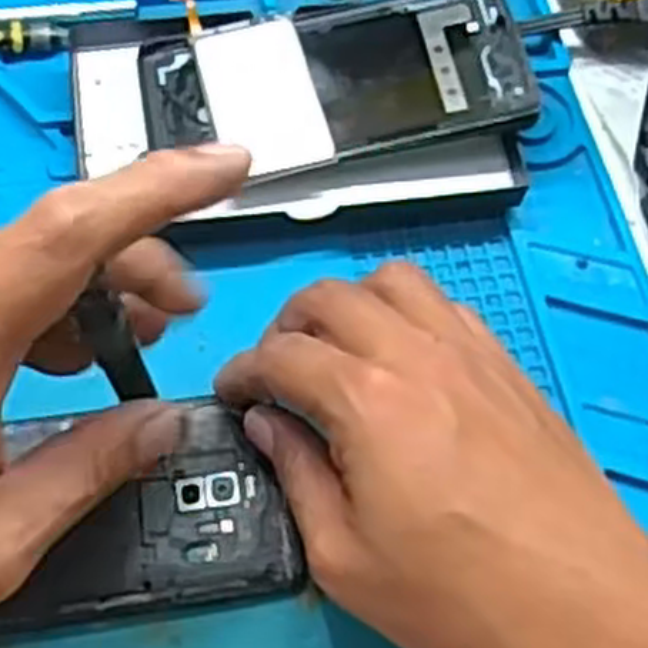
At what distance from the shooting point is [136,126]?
0.445 metres

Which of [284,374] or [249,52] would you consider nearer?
[284,374]

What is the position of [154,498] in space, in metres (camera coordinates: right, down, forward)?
(-0.059, 0.061, 0.384)

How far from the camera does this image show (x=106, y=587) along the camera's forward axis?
37.1cm

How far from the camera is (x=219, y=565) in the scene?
0.377m

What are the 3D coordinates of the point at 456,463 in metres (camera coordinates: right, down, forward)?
(0.036, 0.038, 0.308)

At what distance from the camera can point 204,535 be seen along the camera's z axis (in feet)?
1.251

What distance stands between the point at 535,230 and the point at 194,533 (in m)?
0.187

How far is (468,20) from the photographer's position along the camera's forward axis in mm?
455

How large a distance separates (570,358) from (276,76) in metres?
0.164

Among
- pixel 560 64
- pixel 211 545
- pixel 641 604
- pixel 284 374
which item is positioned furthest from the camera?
pixel 560 64

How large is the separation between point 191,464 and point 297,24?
194mm

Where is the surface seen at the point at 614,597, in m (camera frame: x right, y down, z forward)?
(0.076, 0.072, 0.299)

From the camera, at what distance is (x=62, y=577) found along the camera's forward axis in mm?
370

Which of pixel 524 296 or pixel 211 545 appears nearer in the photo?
pixel 211 545

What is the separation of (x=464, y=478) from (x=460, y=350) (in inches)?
1.76

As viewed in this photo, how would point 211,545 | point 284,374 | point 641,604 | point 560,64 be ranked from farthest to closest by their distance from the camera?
point 560,64, point 211,545, point 284,374, point 641,604

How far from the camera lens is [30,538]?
28.1 cm

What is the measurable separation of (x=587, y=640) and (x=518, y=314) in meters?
0.168

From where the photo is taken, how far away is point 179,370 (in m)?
0.406

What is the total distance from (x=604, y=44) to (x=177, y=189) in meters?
0.301

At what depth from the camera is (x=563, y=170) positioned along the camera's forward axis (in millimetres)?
470

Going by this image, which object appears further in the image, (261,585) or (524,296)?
(524,296)
